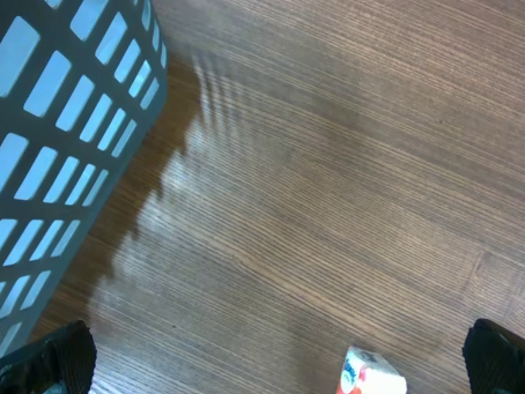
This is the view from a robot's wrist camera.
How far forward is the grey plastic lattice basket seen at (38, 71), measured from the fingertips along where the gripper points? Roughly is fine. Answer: Around 8 cm forward.
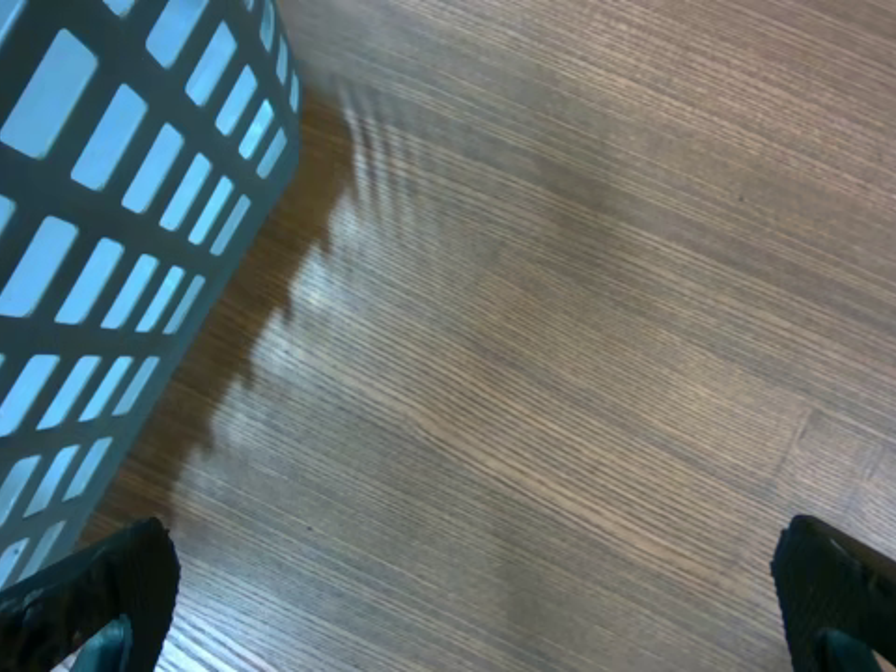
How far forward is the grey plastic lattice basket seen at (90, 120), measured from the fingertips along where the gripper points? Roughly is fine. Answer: Around 8 cm forward.
